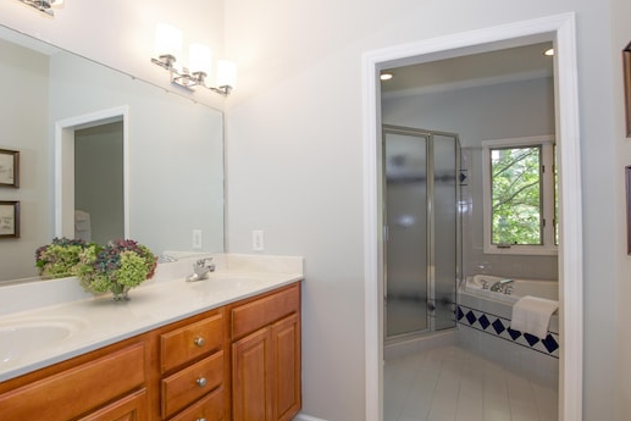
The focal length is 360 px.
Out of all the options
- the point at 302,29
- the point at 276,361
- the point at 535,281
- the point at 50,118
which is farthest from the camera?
the point at 535,281

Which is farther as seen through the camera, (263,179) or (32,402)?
(263,179)

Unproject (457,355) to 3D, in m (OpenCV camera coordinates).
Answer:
(1.28, 1.32, 3.24)

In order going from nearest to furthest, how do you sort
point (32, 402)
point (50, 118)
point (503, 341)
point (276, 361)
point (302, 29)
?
point (32, 402)
point (50, 118)
point (276, 361)
point (302, 29)
point (503, 341)

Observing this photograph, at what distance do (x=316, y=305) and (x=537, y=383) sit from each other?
1887mm

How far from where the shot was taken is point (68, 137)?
1.43 meters

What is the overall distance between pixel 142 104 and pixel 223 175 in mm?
655

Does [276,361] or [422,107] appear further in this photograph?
[422,107]

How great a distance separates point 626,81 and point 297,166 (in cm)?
146

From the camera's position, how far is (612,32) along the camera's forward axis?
1.59 m

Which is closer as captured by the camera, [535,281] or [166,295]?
[166,295]

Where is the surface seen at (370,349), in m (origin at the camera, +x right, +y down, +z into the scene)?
(0.29, 0.75, 1.90)

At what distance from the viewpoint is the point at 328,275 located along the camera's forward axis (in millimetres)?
2017

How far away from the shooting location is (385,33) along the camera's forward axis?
1.96 m

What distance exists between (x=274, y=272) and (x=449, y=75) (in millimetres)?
2666

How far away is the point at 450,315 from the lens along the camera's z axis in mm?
3604

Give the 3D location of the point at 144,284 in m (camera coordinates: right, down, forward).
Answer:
(-0.86, 0.37, 1.72)

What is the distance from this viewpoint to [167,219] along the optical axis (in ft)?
6.45

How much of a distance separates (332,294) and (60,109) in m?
1.55

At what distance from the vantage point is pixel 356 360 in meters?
1.94

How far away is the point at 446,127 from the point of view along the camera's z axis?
398 centimetres

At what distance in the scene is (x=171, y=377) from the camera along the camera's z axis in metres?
1.15

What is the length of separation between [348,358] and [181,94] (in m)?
1.78
